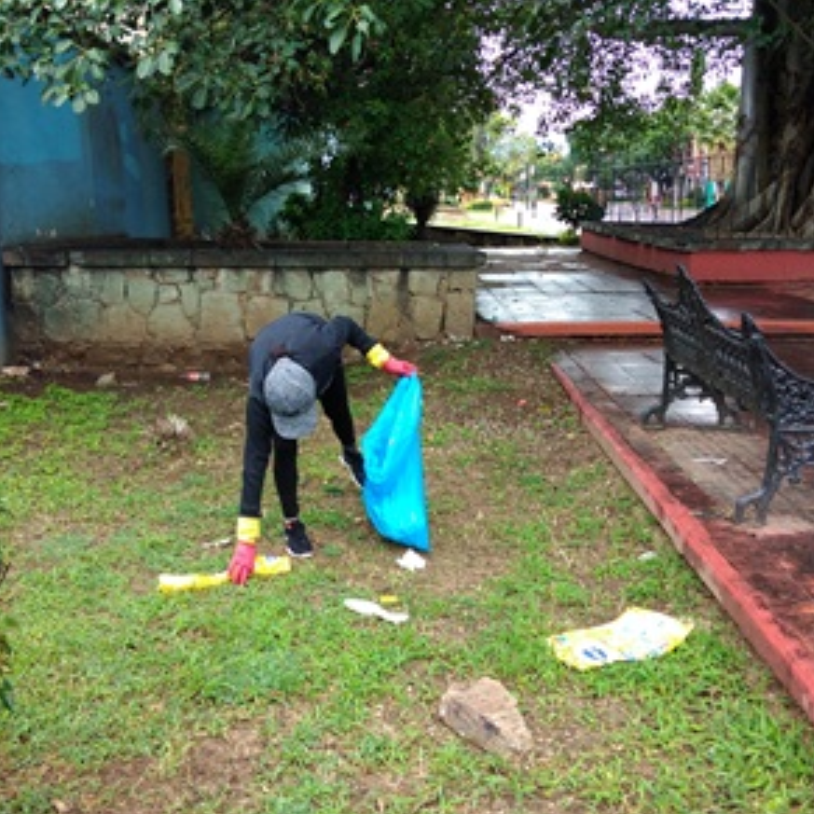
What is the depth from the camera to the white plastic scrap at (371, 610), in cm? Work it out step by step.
Opposite edges: (343, 602), (408, 619)
Physical size parallel to the image plane ~ 24.2 cm
Size in the image = sqrt((408 - 343)**2 + (619 - 602)**2) = 67 px
Focal length ~ 940 px
Distance from the camera = focal length * physical size / size in the image = 940 * 24.2 / 67 = 339.5 cm
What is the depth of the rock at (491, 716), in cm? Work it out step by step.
Opposite edges: (447, 687), (532, 747)
Physical size parallel to the image plane ~ 29.2 cm
Size in the image = sqrt((532 - 447)**2 + (747 - 687)**2) = 104 px
Distance from the camera = focal length * physical size / size in the image = 940 * 29.2 / 104 = 263.9 cm
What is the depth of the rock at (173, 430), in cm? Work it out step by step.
Opposite edges: (153, 428), (192, 428)
Physical size parallel to the image plane ~ 22.8 cm
Size in the image = 192 - 153 = 39 px
Distance from the camera = focal length * physical size / size in the image = 940 * 22.8 / 39 = 549.5 cm
